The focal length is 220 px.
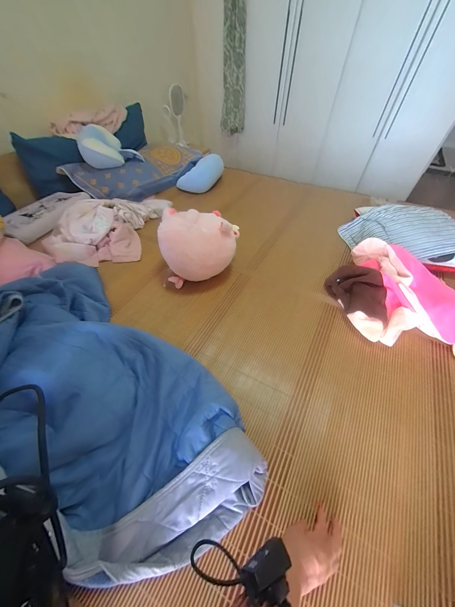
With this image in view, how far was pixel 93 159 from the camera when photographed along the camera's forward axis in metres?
1.145

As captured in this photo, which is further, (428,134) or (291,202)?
(428,134)

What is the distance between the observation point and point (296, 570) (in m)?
0.329

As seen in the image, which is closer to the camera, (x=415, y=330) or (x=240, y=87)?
(x=415, y=330)

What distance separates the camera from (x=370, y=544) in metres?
0.403

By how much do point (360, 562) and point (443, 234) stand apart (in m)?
0.977

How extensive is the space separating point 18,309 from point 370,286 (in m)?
1.053

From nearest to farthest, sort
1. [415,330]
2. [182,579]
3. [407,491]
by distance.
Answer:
[182,579] → [407,491] → [415,330]

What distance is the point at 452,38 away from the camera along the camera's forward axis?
1.271 meters

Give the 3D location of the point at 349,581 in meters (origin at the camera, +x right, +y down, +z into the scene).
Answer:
(0.209, 0.475, 0.375)

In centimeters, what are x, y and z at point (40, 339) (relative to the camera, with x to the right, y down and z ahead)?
(-50.4, 9.8, 59.3)

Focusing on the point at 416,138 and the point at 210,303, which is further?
the point at 416,138

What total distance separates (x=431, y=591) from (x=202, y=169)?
163.7 centimetres

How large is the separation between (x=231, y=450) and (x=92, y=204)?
1093 millimetres

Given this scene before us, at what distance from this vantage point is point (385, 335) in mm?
621

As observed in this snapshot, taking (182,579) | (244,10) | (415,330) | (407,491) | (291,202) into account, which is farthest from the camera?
(244,10)

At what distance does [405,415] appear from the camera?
52.6 cm

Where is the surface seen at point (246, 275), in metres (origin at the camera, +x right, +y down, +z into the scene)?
(0.074, -0.104, 0.830)

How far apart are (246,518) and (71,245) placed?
103.0cm

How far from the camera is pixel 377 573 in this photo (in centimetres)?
38.1

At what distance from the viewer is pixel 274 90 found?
6.005 ft

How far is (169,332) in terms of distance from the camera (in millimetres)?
682

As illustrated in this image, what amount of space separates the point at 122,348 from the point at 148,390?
0.152 meters
